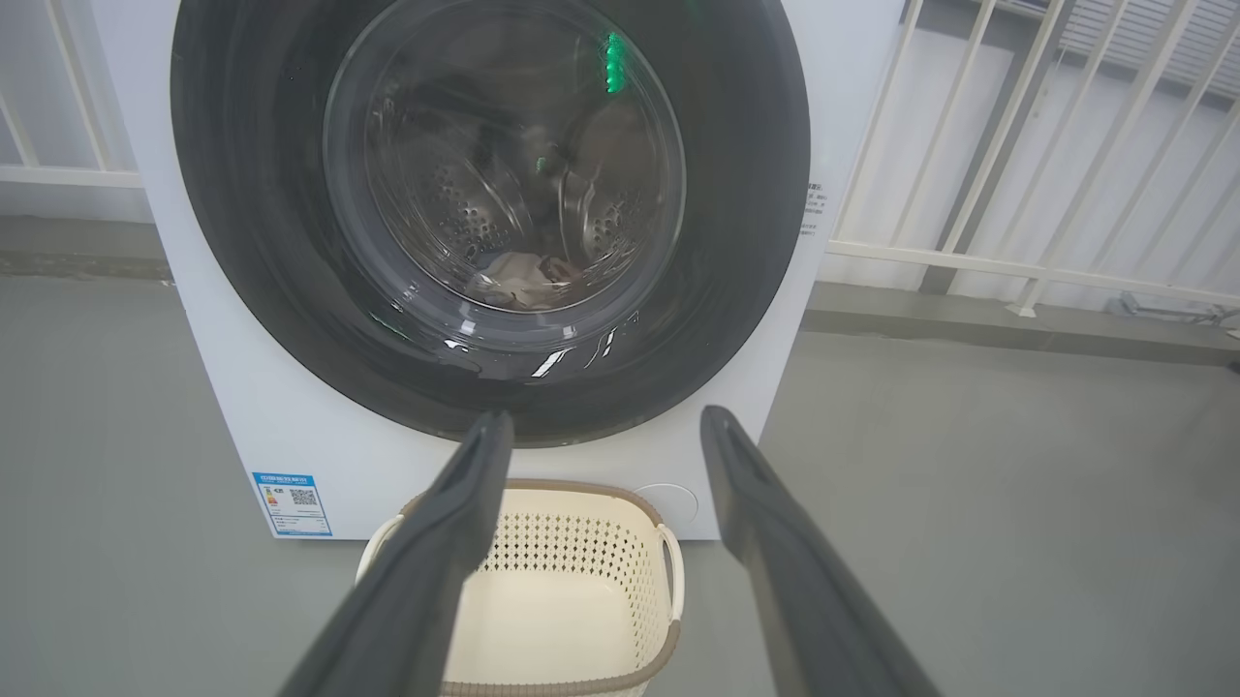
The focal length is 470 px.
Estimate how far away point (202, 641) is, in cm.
45.8
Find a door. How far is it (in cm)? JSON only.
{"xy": [737, 242], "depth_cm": 37.6}
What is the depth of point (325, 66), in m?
0.315
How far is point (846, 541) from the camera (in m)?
0.666
